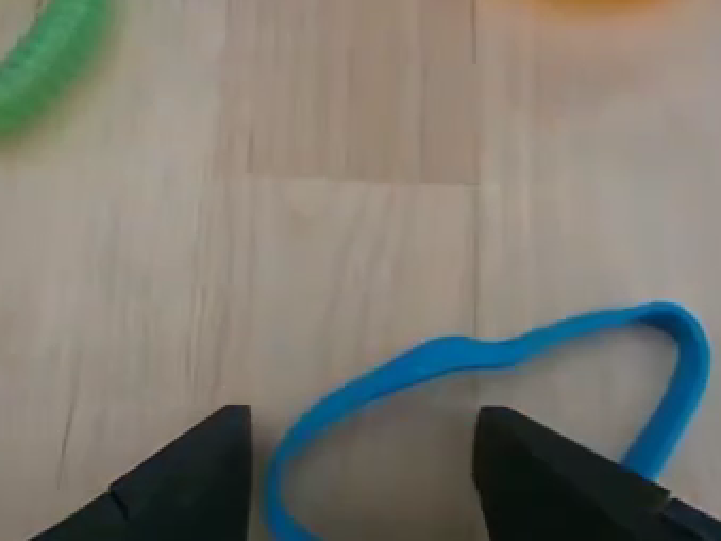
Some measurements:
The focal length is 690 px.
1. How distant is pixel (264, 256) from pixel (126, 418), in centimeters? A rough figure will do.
approximately 3 centimeters
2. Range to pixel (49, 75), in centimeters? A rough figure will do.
approximately 12 centimeters
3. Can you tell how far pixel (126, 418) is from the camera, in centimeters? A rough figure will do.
approximately 10 centimeters
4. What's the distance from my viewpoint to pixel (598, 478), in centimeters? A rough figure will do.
approximately 8 centimeters
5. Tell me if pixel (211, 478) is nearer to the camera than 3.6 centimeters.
no
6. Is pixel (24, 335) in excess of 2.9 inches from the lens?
yes
